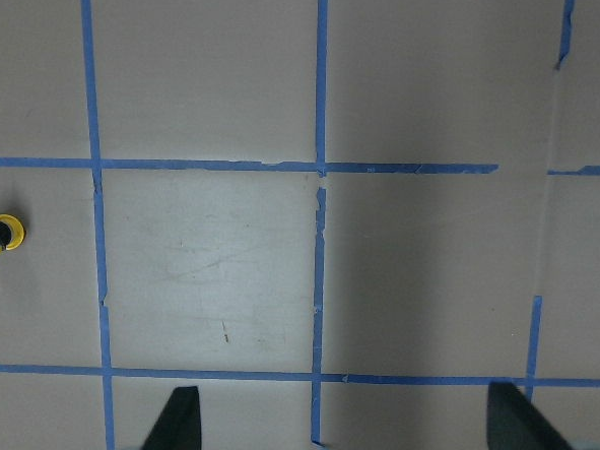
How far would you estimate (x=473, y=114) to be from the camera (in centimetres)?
48.3

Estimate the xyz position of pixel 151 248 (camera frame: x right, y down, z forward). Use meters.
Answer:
(-0.162, 0.026, 0.517)

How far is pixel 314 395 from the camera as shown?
0.541 meters

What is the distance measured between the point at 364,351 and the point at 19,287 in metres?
0.394

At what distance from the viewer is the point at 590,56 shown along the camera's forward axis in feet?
1.543

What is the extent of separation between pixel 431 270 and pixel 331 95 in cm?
21.6

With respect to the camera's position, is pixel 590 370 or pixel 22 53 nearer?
pixel 22 53

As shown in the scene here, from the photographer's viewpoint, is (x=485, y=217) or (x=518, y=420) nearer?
(x=518, y=420)

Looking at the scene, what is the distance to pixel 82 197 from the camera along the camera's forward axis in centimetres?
50.9

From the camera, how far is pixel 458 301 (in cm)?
51.7

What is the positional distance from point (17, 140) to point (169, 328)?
25.8 centimetres

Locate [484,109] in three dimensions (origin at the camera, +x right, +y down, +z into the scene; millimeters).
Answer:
(190, -119, 482)

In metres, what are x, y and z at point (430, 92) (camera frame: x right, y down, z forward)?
(0.134, -0.135, 0.481)

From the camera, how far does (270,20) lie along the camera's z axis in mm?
473

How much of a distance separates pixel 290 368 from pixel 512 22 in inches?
17.03

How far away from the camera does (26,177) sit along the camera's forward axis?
50.7 centimetres

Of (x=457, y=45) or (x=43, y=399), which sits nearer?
(x=457, y=45)

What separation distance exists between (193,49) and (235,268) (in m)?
0.233

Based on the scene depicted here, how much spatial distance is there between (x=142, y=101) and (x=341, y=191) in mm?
228

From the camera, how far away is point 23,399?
552mm

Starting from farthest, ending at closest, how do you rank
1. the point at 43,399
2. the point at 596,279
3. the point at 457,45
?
the point at 43,399, the point at 596,279, the point at 457,45

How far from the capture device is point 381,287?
0.517 meters

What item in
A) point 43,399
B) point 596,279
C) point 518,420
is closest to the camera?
point 518,420
